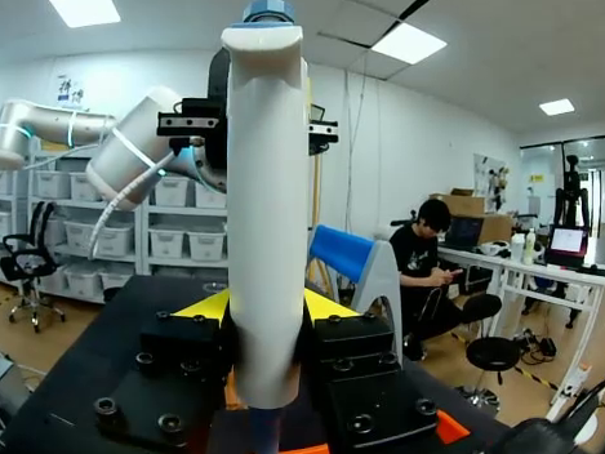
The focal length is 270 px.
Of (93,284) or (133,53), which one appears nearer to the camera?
(93,284)

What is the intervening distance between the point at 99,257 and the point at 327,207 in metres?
2.246

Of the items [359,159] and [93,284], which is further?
[359,159]

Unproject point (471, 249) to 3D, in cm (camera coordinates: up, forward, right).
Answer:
(-20.5, 174.7, 126.2)

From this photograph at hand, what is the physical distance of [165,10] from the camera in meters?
1.526

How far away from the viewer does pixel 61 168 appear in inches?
73.62

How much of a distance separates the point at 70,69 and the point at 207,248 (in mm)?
2598

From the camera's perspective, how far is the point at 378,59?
8.275ft

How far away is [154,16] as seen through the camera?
5.121ft

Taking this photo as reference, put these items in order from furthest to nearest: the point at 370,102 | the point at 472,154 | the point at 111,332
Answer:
1. the point at 472,154
2. the point at 370,102
3. the point at 111,332

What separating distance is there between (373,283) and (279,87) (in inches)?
13.34

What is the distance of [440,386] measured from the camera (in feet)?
1.280

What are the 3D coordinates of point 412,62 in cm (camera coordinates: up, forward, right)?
(174.6, 243.8, 128.1)

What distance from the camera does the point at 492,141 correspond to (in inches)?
152.83

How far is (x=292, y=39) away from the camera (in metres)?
0.062

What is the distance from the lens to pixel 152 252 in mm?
1930

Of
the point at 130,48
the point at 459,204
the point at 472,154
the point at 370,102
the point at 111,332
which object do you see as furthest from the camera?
the point at 472,154

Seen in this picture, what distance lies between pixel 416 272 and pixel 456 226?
29.76 inches

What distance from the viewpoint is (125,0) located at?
1247mm

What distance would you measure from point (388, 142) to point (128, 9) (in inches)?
123.93

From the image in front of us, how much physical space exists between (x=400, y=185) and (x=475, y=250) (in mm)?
1669

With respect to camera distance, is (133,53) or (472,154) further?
(472,154)

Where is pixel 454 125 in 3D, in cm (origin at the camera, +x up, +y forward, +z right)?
(144.4, 350.5, 239.1)
